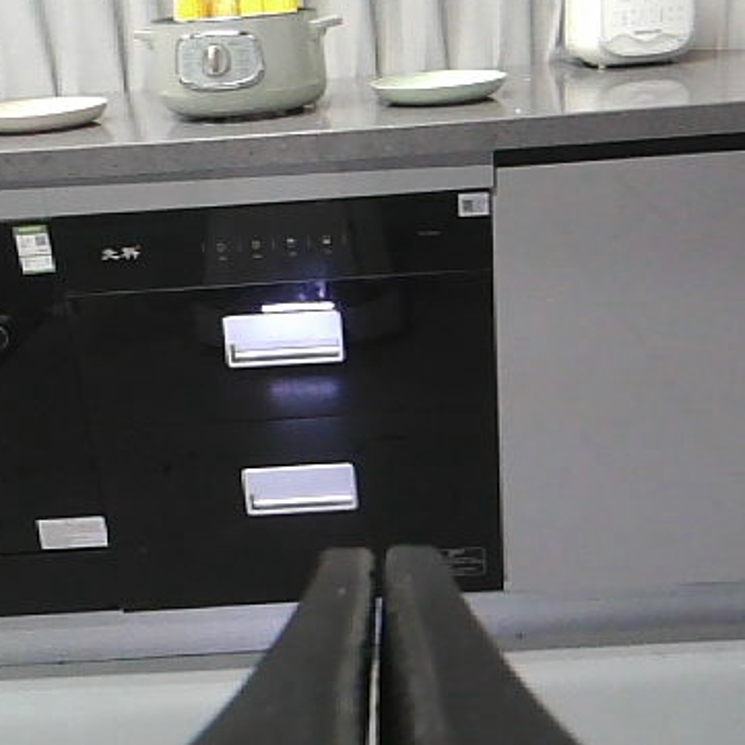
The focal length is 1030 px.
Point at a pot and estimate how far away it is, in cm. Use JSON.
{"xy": [242, 65], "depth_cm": 138.1}
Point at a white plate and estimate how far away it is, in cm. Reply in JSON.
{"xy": [31, 112], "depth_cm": 151.3}
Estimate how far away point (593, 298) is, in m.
1.396
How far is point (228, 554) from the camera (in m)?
1.571
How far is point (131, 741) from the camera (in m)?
1.498
